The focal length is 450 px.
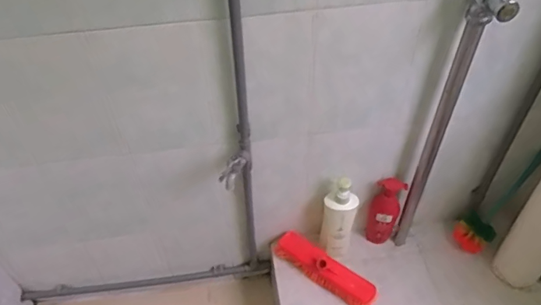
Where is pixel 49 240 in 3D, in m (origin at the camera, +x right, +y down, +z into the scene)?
(-0.573, 0.228, 1.154)

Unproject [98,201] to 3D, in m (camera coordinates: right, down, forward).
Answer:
(-0.418, 0.119, 1.083)

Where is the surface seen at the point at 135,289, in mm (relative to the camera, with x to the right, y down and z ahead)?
(-420, 426, 1393)

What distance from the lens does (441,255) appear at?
1.249 metres

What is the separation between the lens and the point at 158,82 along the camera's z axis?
2.896 feet

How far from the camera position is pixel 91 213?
3.650 ft

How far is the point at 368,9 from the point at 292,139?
1.086ft

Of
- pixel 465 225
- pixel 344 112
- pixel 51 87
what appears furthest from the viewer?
pixel 465 225

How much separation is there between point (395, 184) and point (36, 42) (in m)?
0.844

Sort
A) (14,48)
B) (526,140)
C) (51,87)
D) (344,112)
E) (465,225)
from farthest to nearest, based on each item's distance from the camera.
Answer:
(465,225) > (526,140) > (344,112) > (51,87) > (14,48)

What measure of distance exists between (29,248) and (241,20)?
0.844 m

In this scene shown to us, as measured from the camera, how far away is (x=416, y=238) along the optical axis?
1.293 m

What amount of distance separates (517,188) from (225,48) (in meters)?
0.857

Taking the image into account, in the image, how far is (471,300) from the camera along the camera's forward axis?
116.8 cm

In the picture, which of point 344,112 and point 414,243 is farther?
point 414,243

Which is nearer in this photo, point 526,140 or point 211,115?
point 211,115

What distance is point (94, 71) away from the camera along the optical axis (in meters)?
0.844

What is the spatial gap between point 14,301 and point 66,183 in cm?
46.4

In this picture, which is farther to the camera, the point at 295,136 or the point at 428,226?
the point at 428,226

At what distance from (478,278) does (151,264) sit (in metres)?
0.903

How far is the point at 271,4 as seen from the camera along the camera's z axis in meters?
0.777

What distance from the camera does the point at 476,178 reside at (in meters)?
1.193

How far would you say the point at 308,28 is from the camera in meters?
0.834
